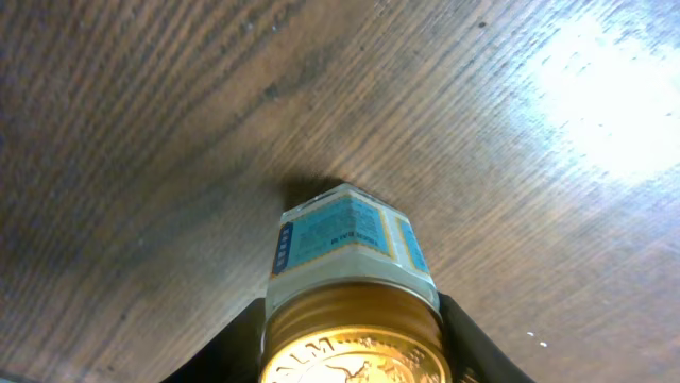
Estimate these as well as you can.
(1) In the wrist view, how should the gripper be shifted to sit in line with the printed label at (343, 223)? Give it in inches.
Solution: Move the gripper 0.1 inches right and 1.0 inches up.
(2) How far past the fingertips, in the pointing direction, is the printed label at (343, 223)? Give it in inches.
Solution: About 0.2 inches.
(3) How far is the gold embossed lid at (355, 334) from my fingertips? Give it in inches.
Solution: Something like 1.2 inches.
